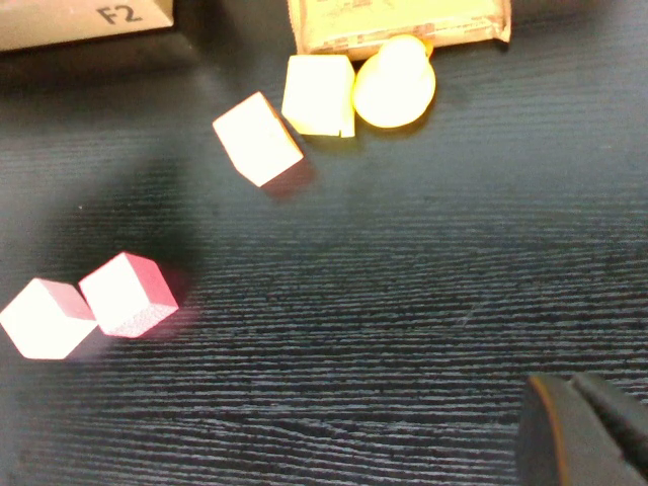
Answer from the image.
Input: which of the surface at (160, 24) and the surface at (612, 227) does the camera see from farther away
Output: The surface at (160, 24).
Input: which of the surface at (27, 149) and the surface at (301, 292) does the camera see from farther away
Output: The surface at (27, 149).
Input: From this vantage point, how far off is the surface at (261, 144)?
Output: Close to 36.8 cm.
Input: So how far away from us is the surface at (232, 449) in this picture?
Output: Maybe 37.1 cm.
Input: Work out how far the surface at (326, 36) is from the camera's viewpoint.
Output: 37.8 cm from the camera.
